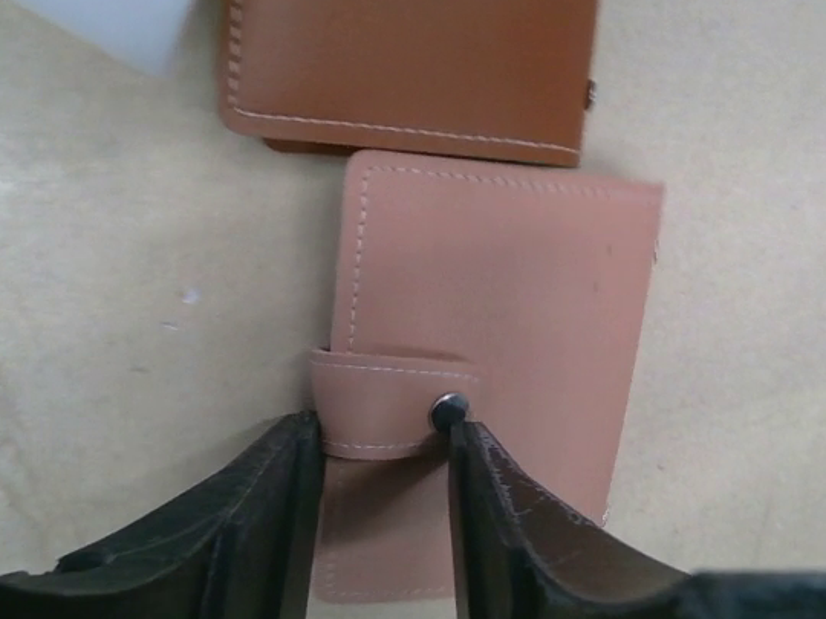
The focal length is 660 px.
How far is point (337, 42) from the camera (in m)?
0.12
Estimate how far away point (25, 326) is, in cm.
13.1
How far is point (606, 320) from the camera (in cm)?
15.5
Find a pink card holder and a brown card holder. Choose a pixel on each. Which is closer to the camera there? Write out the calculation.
Pink card holder: at (497, 304), depth ≈ 14.7 cm
Brown card holder: at (410, 45), depth ≈ 12.5 cm
Depths: 12.5 < 14.7
Answer: brown card holder
